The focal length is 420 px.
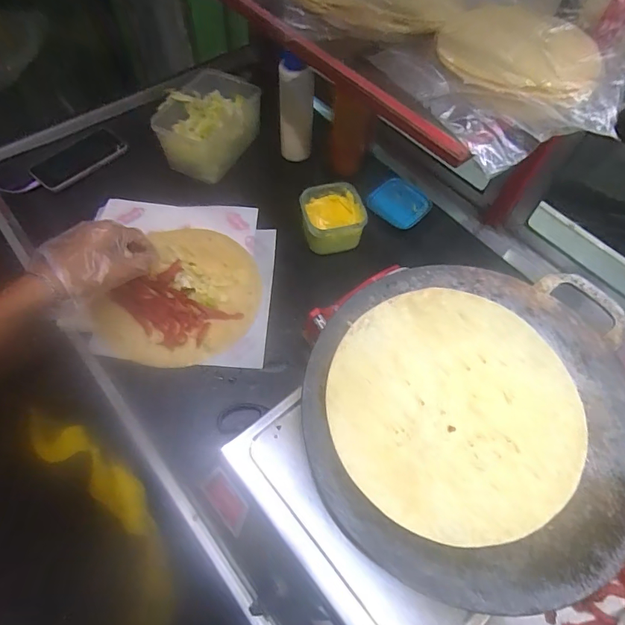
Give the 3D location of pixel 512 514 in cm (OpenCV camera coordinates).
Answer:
(18.4, 18.6, 38.5)

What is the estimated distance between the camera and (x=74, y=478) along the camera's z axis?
42.1cm

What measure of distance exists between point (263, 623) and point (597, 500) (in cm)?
36.1

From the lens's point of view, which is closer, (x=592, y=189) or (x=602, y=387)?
(x=602, y=387)

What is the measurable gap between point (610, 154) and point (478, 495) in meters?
1.179

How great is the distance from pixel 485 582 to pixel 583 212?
1.187m

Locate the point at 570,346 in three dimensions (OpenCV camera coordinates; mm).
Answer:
(286, 38, 466)

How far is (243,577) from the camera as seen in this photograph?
0.477 m

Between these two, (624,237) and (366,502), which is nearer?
(366,502)

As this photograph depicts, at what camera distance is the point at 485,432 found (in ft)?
1.410

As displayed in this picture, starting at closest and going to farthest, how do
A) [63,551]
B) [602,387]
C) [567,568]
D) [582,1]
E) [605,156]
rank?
[567,568] → [63,551] → [602,387] → [582,1] → [605,156]

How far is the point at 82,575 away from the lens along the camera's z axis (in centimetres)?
39.8

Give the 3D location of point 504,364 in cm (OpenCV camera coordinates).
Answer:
(20.9, 5.7, 45.8)

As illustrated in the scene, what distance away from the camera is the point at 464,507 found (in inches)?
15.28

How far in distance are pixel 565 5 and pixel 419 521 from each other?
23.66 inches

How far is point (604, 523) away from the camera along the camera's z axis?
377 mm

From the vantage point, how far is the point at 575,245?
771 millimetres

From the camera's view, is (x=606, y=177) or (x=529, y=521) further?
(x=606, y=177)

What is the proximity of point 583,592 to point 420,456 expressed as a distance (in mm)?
163

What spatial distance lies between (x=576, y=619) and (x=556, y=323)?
0.310 m

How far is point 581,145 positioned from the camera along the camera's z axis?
3.722 feet

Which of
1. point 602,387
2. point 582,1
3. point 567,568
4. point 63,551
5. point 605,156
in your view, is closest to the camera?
point 567,568

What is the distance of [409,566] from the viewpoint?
35.6cm
